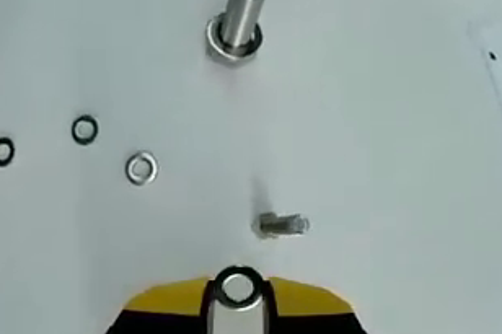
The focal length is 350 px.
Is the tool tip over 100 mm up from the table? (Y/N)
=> N
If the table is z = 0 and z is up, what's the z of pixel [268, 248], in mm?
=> 0 mm
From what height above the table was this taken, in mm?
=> 201 mm
